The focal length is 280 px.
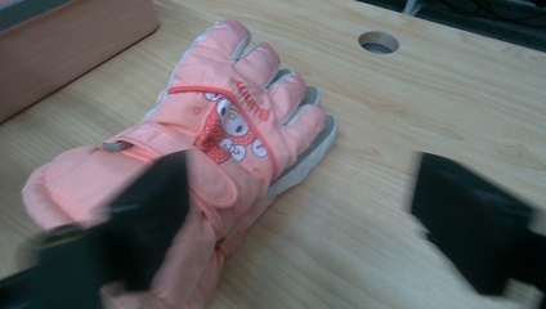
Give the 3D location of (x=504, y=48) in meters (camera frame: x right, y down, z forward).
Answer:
(0.281, -0.129, 0.337)

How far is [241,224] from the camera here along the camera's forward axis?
0.188m

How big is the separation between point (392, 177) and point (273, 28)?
25.0 cm

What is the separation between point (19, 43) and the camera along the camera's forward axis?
0.250 m

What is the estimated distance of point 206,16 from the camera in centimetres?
39.0

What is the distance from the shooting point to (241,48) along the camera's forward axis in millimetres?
195

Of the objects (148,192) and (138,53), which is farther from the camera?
(138,53)

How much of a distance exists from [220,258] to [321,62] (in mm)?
245

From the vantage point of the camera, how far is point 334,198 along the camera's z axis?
0.730 ft

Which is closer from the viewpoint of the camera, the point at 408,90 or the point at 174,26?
the point at 408,90

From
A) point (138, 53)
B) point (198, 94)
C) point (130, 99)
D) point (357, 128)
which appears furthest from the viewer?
point (138, 53)

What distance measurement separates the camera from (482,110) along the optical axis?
0.912ft

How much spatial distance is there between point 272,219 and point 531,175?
22.0 centimetres

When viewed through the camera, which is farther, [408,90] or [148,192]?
[408,90]

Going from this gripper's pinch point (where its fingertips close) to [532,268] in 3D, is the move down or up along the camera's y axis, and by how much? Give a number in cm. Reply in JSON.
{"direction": "down", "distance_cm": 1.7}

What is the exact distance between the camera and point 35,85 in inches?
10.96

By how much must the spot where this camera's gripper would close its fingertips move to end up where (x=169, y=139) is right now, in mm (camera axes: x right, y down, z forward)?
(-59, -14, 24)

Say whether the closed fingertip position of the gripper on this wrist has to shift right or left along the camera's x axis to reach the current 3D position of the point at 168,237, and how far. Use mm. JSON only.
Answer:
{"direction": "left", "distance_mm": 37}

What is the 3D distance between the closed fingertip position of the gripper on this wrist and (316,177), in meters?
0.126

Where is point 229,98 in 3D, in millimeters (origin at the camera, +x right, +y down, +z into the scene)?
(-25, -33, 166)

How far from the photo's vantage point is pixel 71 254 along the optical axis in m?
0.050

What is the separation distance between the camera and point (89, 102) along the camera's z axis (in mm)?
290

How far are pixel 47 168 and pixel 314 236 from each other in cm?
16.3

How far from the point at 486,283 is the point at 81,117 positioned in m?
0.327

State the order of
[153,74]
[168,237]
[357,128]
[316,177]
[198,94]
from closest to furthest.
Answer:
1. [168,237]
2. [198,94]
3. [316,177]
4. [357,128]
5. [153,74]

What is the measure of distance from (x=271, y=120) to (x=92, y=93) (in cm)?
22.9

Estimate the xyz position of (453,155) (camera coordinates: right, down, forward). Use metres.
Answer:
(0.160, 0.001, 0.245)
